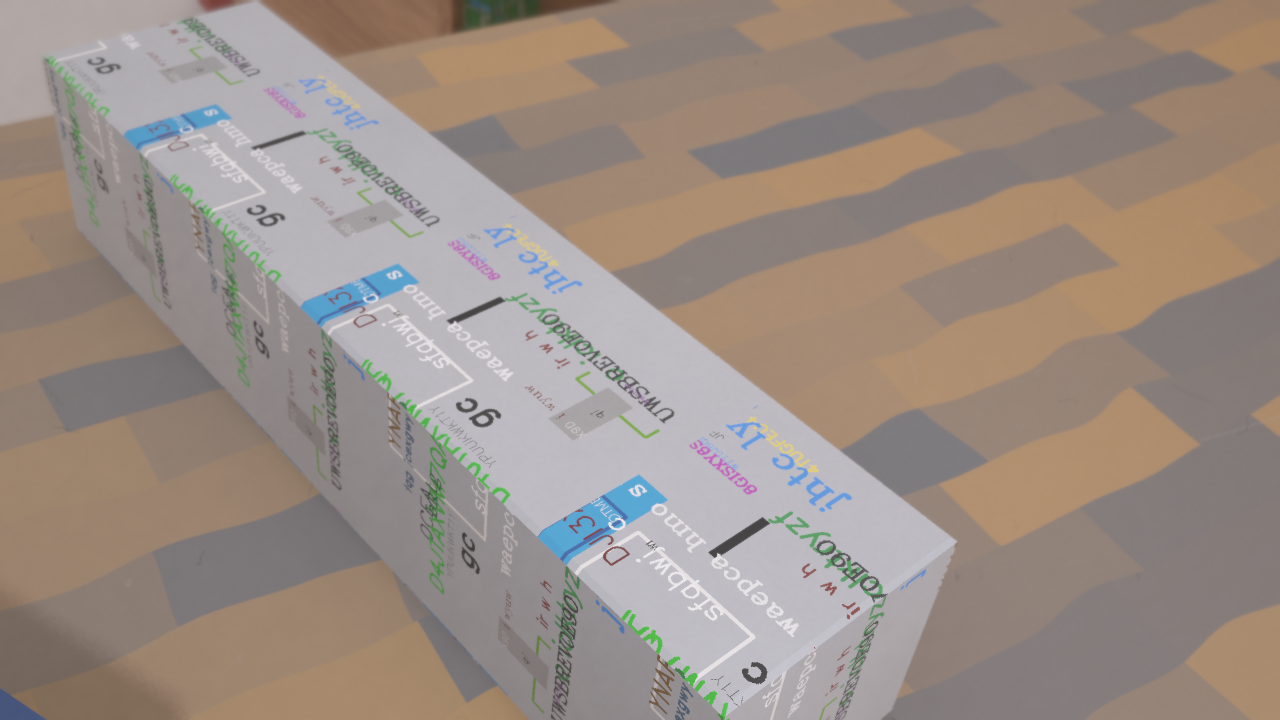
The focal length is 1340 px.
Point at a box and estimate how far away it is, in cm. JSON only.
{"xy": [488, 393], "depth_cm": 18.9}
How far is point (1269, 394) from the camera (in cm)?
27.3
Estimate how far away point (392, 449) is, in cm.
19.5
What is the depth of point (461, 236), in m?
0.217
